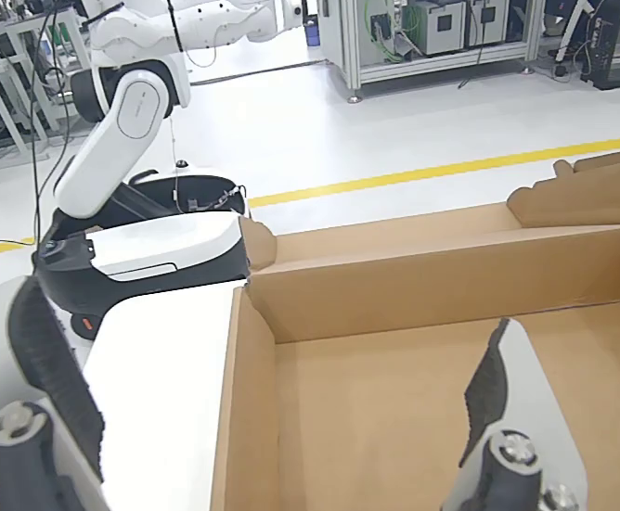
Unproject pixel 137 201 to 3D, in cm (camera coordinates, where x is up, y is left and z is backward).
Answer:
(18.3, 57.8, -146.6)

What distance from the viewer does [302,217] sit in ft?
6.587

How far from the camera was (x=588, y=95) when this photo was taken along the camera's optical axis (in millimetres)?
2708

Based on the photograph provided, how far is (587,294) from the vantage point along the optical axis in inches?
14.69

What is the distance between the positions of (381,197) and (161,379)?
179.2 centimetres

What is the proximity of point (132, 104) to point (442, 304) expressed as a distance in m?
1.125

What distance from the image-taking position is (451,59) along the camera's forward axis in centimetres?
303.4

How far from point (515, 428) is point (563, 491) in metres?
0.014

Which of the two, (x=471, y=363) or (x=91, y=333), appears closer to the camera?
(x=471, y=363)

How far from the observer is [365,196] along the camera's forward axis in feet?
6.834

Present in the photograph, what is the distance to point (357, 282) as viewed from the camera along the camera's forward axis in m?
0.367

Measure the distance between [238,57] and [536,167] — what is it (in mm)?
3163

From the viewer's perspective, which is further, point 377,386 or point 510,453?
point 377,386

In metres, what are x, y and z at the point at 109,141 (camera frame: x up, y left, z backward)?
(0.328, 0.570, -1.245)

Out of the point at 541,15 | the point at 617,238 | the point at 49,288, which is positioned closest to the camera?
the point at 617,238

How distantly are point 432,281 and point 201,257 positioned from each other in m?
1.020

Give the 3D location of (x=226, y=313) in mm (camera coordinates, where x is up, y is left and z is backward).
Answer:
(-58, 83, -434)

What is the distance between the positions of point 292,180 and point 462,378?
2.030 metres

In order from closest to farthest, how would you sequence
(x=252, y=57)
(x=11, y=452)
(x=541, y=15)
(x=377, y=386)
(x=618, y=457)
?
(x=11, y=452)
(x=618, y=457)
(x=377, y=386)
(x=541, y=15)
(x=252, y=57)

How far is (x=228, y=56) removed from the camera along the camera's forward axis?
4410mm

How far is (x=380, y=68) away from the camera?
3.048 meters

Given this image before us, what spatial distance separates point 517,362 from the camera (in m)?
0.106

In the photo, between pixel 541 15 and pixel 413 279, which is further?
pixel 541 15
